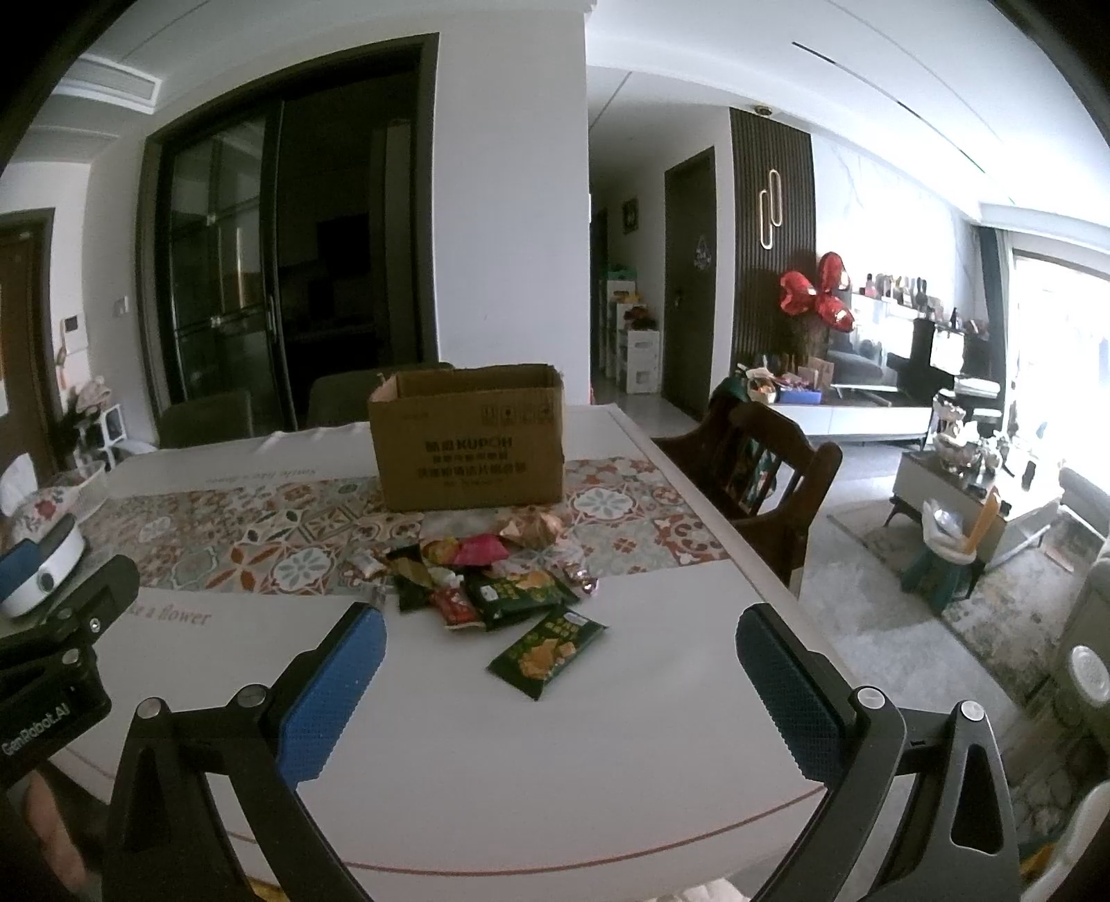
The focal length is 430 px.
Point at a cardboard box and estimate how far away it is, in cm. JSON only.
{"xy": [456, 436], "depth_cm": 48.7}
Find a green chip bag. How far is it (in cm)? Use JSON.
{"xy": [553, 643], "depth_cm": 31.9}
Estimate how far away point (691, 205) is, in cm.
275.0
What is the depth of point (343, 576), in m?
0.403
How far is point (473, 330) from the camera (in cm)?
155.2
